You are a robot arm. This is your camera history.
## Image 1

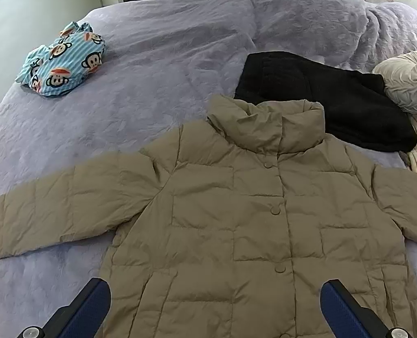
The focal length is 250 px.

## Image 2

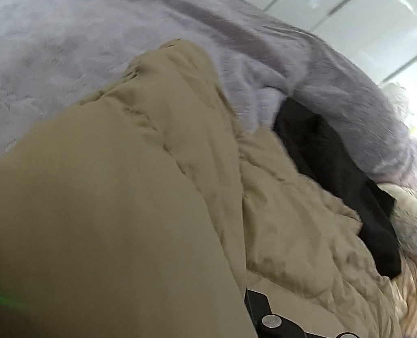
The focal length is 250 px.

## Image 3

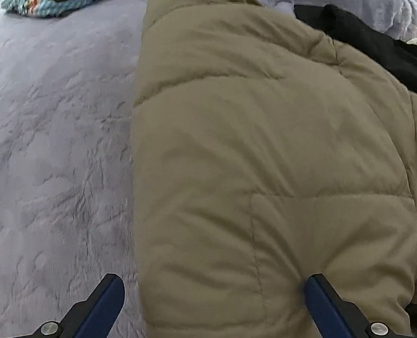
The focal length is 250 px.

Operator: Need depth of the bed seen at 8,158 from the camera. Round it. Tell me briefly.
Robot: It's 0.20 m away.
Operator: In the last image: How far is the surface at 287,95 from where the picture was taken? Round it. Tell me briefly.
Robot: It's about 0.13 m away.
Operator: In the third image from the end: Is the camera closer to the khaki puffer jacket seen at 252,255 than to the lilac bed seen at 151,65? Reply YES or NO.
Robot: YES
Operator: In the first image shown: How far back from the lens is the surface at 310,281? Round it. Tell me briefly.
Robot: I'd say 0.33 m.
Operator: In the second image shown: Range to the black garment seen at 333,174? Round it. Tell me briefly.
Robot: I'd estimate 0.47 m.
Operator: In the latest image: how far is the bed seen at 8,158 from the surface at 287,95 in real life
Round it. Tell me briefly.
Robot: approx 0.26 m
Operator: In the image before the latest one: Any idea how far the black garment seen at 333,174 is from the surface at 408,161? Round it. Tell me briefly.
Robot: 0.59 m or so.
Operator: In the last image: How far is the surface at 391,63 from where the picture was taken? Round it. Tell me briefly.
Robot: Maybe 0.43 m.
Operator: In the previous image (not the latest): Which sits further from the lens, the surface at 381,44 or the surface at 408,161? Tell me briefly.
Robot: The surface at 381,44 is the more distant one.
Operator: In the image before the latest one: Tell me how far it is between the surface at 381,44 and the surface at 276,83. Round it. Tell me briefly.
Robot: Roughly 1.76 m in a straight line.
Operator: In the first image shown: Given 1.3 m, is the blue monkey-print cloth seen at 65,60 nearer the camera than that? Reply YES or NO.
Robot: YES
